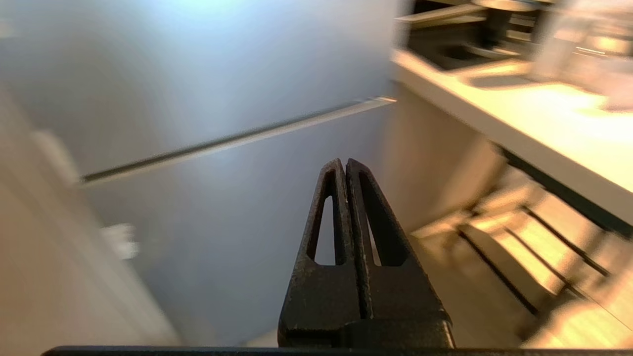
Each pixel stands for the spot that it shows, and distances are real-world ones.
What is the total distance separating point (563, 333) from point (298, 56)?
1.234 metres

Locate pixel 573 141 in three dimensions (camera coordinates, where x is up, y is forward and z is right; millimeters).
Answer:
(53, 459, 375)

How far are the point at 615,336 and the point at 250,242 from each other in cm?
123.0

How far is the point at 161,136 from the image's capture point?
1.621 ft

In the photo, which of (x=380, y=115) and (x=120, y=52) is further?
(x=380, y=115)

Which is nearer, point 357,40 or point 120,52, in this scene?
point 120,52

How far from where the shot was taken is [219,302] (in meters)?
0.830

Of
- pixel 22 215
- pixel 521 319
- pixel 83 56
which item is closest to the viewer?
pixel 83 56

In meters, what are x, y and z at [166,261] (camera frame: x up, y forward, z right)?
(-0.173, 0.654, -0.311)

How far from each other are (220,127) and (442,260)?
43.47 inches

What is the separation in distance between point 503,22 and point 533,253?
1.029m

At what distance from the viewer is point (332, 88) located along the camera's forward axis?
1.951 feet

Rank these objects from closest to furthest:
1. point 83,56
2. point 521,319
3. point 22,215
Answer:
point 83,56, point 22,215, point 521,319

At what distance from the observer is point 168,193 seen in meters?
0.560

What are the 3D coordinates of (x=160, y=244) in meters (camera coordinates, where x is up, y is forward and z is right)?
(-0.129, 0.619, -0.305)

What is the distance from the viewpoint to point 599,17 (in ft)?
1.841

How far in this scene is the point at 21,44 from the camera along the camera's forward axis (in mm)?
357

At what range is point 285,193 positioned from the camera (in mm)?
698

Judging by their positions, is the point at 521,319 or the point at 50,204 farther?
the point at 521,319

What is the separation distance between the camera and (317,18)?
500mm

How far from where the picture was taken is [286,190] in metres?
0.695

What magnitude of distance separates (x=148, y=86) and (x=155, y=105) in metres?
0.029

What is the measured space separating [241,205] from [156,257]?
19.6 cm
